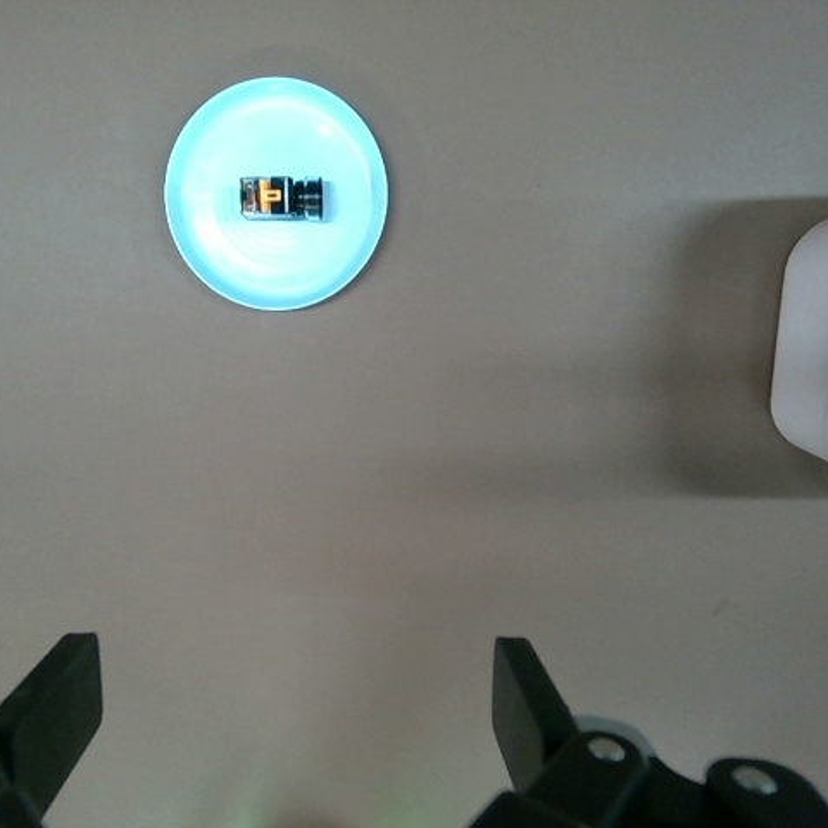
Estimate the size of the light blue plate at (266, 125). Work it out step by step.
Actual span ≈ 18.5 cm
Edges: (276, 78), (276, 309)
Apparent span = 309 - 78 = 231 px
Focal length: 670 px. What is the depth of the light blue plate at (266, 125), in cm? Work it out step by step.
Depth = focal length · actual span / apparent span = 670 · 18.5 / 231 = 53.7 cm
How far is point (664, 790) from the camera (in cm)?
10.1
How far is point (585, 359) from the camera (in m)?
0.583
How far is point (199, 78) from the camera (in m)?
0.554
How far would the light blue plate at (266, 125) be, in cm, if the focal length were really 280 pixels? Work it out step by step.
Depth = focal length · actual span / apparent span = 280 · 18.5 / 231 = 22.4 cm
